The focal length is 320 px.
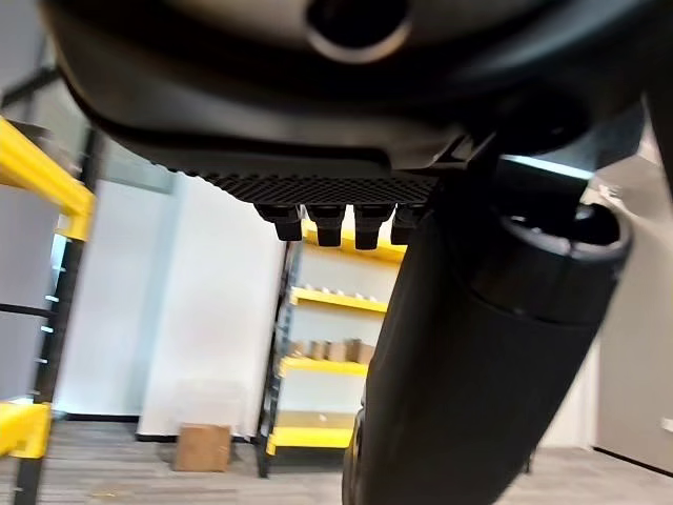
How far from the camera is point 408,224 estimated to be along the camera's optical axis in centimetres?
11.9

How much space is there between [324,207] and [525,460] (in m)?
0.10

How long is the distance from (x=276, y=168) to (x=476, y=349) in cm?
5.3

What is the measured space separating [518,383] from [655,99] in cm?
6.6

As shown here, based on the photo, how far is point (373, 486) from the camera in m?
0.09

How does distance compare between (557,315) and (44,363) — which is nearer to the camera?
(557,315)

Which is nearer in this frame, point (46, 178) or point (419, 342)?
point (419, 342)

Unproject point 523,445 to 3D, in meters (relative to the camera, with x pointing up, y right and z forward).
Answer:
(-0.040, 0.038, 0.070)

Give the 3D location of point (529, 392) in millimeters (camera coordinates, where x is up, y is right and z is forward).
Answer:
(-26, 36, 64)

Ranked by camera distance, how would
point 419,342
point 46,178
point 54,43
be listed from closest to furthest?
point 54,43, point 419,342, point 46,178

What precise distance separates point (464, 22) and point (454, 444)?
0.08m

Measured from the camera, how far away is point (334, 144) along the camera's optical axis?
5.8 cm

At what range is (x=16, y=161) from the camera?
0.47 meters

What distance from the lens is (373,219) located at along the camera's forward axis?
0.12 m

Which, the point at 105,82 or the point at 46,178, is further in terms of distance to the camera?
the point at 46,178

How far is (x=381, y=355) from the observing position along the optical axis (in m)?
0.08

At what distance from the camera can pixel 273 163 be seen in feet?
0.21

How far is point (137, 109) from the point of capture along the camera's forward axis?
53 millimetres

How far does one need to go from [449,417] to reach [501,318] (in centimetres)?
2.6

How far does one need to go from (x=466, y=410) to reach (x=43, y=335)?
0.89 metres

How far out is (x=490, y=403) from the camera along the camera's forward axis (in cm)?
6.6

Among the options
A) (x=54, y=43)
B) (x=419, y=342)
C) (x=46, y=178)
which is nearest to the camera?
(x=54, y=43)

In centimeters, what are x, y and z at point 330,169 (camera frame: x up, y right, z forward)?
(1.9, -0.4, 6.4)
